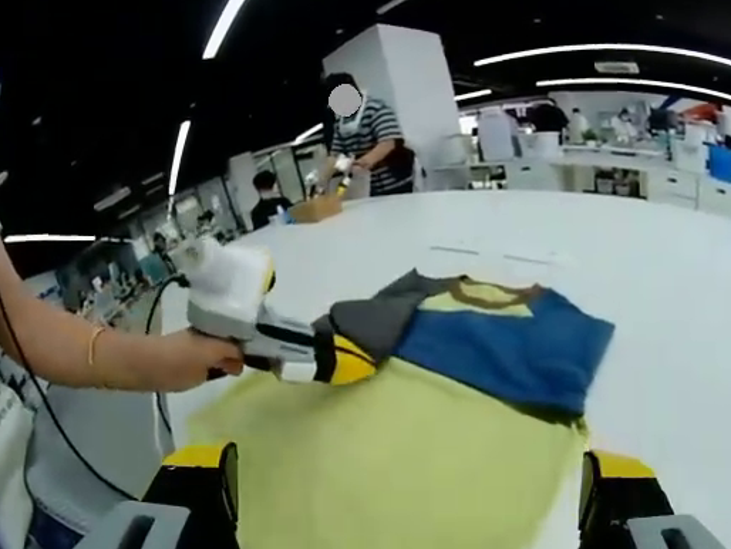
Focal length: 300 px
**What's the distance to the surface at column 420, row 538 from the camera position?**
5.2 in.

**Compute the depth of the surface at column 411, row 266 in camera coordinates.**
21.7 in.

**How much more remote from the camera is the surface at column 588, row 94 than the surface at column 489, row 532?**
140.0 in.

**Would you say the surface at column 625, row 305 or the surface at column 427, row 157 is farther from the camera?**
The surface at column 427, row 157.

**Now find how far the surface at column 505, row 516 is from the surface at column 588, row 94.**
249.8 in.

